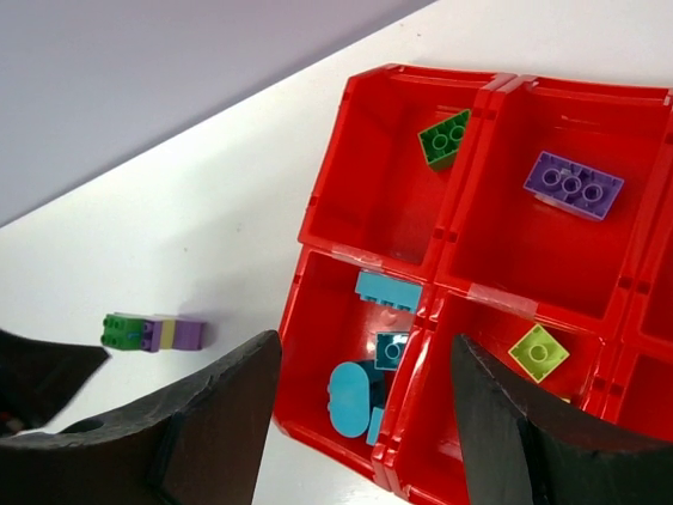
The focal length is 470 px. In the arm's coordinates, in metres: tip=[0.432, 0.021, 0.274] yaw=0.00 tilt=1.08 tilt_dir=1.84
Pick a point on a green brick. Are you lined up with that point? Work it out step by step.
Green brick: at (539, 353)
Spot straight below the gripper: (513, 348)
Gap right in the image ≈ 0.019 m
Gap up in the image ≈ -0.004 m
Image right, in the arm's axes = (cos(yaw), sin(yaw)) = (cos(0.00), sin(0.00)) = (1.000, 0.000)
Image up, in the arm's axes = (-sin(yaw), cos(yaw)) = (0.000, 1.000)
Move = gap right * image right + gap up * image up = 0.019 * (1.000, 0.000) + (-0.004) * (0.000, 1.000) = (0.019, -0.004) m
Target = tip + move = (0.432, 0.021) + (0.019, -0.004) = (0.451, 0.017) m
Length of the move = sqrt(0.019^2 + (-0.004)^2) = 0.019 m
Lined up (within 0.02 m)? 0.019 < 0.02, so yes
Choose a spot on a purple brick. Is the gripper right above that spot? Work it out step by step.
Purple brick: at (188, 335)
Spot straight below the gripper: (513, 348)
Gap right in the image ≈ -0.331 m
Gap up in the image ≈ 0.015 m
Image right, in the arm's axes = (cos(yaw), sin(yaw)) = (cos(0.00), sin(0.00)) = (1.000, 0.000)
Image up, in the arm's axes = (-sin(yaw), cos(yaw)) = (0.000, 1.000)
Move = gap right * image right + gap up * image up = -0.331 * (1.000, 0.000) + 0.015 * (0.000, 1.000) = (-0.331, 0.015) m
Target = tip + move = (0.432, 0.021) + (-0.331, 0.015) = (0.101, 0.036) m
Length of the move = sqrt((-0.331)^2 + 0.015^2) = 0.331 m
Lined up (within 0.02 m)? 0.331 >= 0.02, so no
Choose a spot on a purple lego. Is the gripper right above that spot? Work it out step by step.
Purple lego: at (576, 188)
Spot straight below the gripper: (513, 348)
Gap right in the image ≈ 0.052 m
Gap up in the image ≈ 0.118 m
Image right, in the arm's axes = (cos(yaw), sin(yaw)) = (cos(0.00), sin(0.00)) = (1.000, 0.000)
Image up, in the arm's axes = (-sin(yaw), cos(yaw)) = (0.000, 1.000)
Move = gap right * image right + gap up * image up = 0.052 * (1.000, 0.000) + 0.118 * (0.000, 1.000) = (0.052, 0.118) m
Target = tip + move = (0.432, 0.021) + (0.052, 0.118) = (0.484, 0.139) m
Length of the move = sqrt(0.052^2 + 0.118^2) = 0.129 m
Lined up (within 0.02 m)? 0.129 >= 0.02, so no
